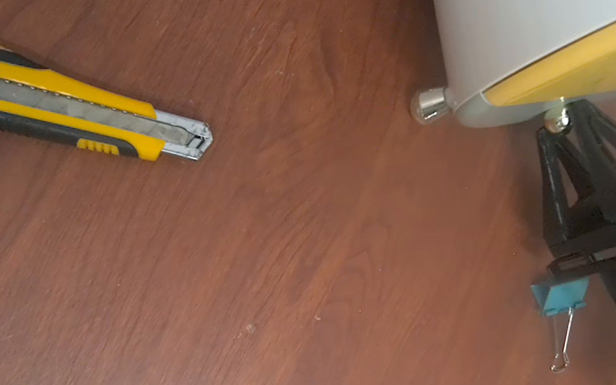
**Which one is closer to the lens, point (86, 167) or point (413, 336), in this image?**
Point (86, 167).

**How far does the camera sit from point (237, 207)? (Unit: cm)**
27.1 cm.

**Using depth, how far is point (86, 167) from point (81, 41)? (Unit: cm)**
6.2 cm.

